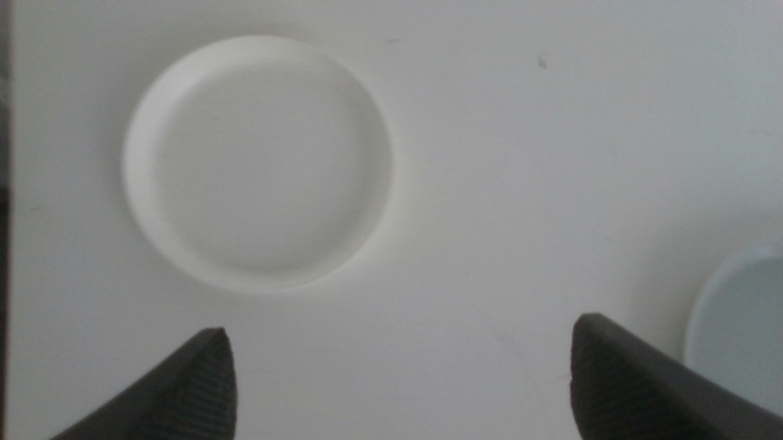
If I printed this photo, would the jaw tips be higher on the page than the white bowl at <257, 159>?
no
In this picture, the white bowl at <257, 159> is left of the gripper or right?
left
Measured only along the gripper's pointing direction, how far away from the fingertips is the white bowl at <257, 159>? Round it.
roughly 28 centimetres
